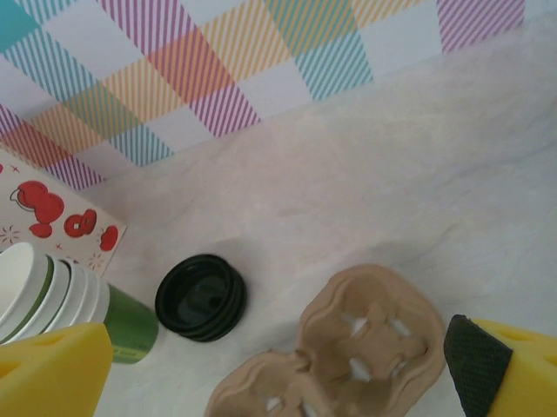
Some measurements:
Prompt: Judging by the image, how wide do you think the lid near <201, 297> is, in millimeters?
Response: 89 mm

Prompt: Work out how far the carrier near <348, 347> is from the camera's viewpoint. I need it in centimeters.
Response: 30.1 cm

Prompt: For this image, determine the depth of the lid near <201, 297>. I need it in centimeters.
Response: 37.8 cm

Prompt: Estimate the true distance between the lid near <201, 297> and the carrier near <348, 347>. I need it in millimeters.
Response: 167 mm

